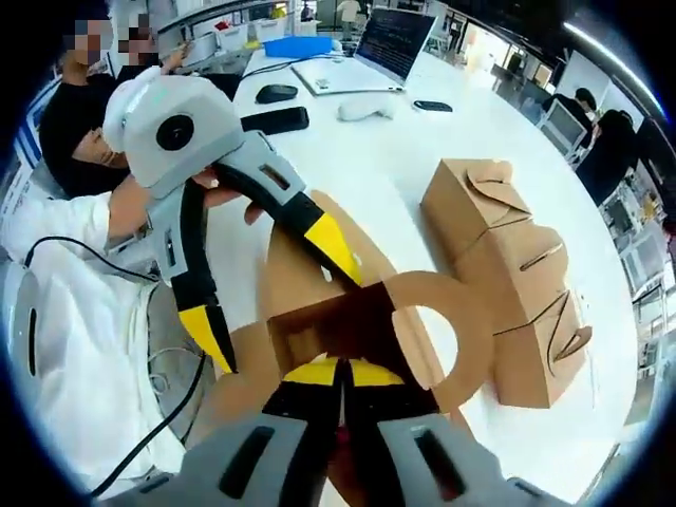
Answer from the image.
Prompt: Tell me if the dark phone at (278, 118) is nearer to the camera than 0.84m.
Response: yes

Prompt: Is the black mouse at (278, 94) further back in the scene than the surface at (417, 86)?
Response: no

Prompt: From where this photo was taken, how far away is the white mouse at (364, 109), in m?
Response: around 0.363m

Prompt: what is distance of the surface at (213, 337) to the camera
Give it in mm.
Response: around 108mm

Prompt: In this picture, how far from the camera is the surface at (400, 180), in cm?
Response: around 30.1cm

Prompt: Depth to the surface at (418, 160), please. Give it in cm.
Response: around 32.6cm

